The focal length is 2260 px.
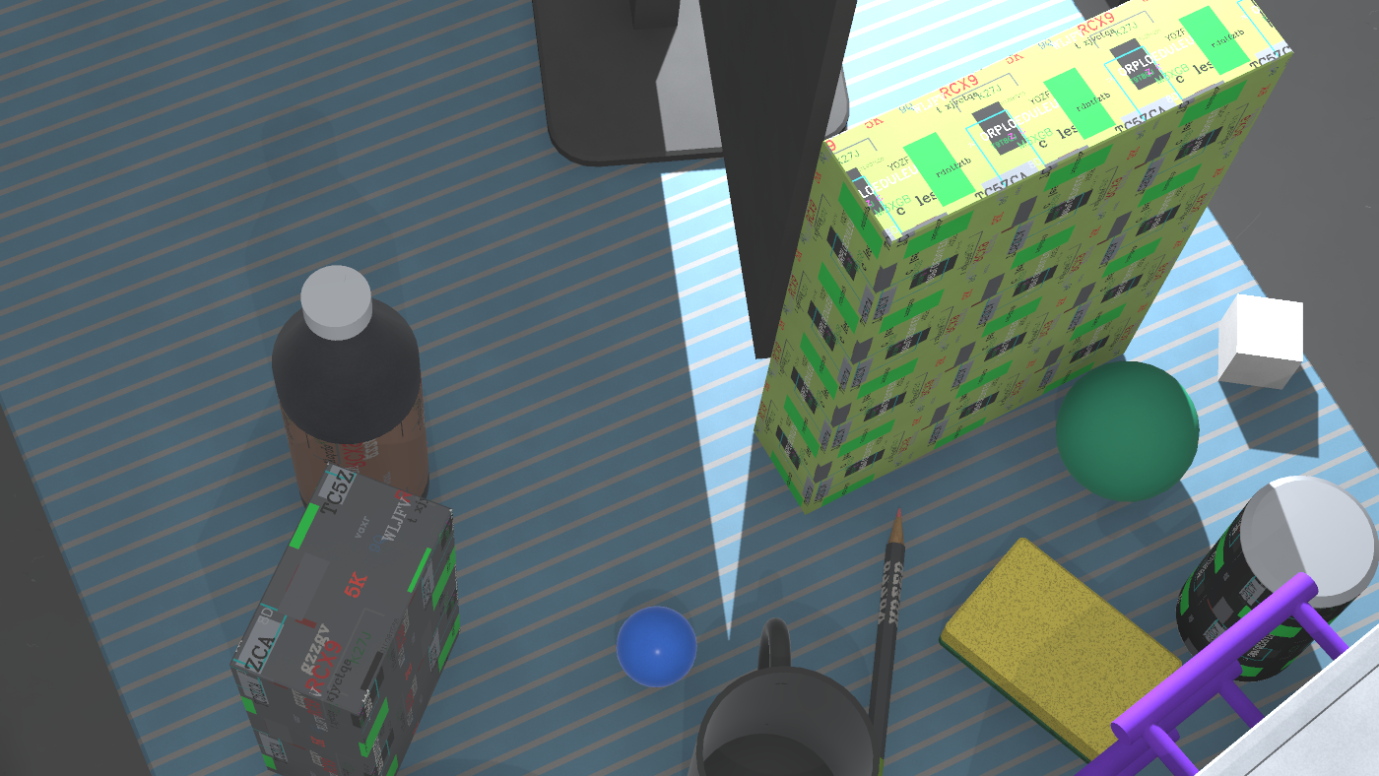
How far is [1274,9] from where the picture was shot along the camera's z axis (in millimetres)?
2257

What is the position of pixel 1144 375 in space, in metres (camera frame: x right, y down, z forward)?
(0.230, -0.006, 1.142)

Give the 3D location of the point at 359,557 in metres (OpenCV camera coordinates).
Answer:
(-0.142, 0.073, 0.969)

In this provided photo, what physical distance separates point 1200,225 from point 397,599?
538 millimetres

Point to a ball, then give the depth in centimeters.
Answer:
(1127,431), 112.8 centimeters

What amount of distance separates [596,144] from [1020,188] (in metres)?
0.372

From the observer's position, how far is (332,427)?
3.346 feet

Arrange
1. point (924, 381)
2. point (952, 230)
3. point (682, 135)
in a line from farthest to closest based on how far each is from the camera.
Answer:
1. point (682, 135)
2. point (924, 381)
3. point (952, 230)

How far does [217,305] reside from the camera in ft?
3.930

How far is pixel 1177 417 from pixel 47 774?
109.1cm

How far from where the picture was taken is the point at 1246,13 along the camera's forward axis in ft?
3.163

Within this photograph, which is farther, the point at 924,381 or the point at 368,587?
the point at 924,381

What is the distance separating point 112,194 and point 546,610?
0.333m

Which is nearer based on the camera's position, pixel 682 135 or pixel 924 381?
pixel 924 381

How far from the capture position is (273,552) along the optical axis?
1.142 m

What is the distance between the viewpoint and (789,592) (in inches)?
45.39

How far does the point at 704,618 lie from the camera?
1.144 m

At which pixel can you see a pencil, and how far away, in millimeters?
(886, 635), 1137 millimeters

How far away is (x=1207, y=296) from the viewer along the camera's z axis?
1.243 meters
